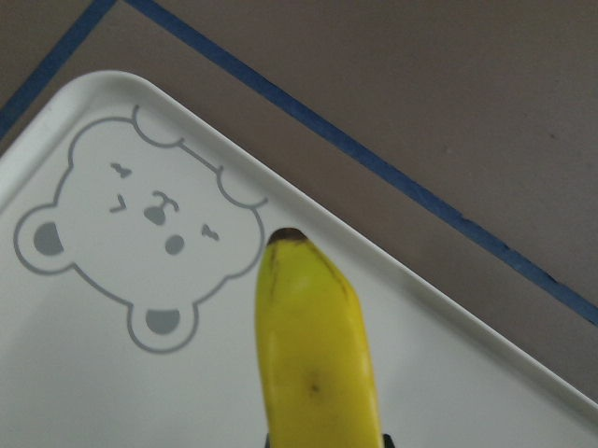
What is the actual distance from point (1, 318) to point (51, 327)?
0.024 m

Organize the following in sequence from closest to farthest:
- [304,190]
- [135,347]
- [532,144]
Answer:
1. [135,347]
2. [304,190]
3. [532,144]

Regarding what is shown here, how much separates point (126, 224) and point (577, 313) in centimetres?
25.9

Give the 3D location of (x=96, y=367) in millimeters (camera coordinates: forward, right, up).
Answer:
(213, -99, -69)

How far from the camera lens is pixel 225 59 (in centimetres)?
24.6

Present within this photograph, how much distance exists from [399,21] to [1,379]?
0.289 metres

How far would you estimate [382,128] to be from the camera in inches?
9.95

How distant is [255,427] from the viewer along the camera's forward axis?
0.720 feet

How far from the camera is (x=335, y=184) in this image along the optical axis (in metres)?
0.244

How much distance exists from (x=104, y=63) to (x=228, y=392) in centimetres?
18.7

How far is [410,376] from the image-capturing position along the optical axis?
0.766 ft

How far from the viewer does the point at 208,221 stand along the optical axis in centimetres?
23.1

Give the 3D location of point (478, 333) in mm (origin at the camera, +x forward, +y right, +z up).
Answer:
(239, 99, -59)

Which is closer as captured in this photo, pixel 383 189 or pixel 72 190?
pixel 72 190

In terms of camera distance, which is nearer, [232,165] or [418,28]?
[232,165]

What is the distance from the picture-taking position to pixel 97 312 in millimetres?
217

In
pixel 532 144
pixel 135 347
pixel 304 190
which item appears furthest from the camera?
pixel 532 144

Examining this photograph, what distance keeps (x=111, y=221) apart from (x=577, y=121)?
282 millimetres

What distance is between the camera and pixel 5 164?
0.707ft

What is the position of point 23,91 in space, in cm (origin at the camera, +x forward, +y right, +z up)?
(22.9, -14.6, 7.2)

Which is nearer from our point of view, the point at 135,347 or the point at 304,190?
the point at 135,347

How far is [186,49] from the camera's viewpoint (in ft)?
0.799

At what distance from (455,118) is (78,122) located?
212 mm
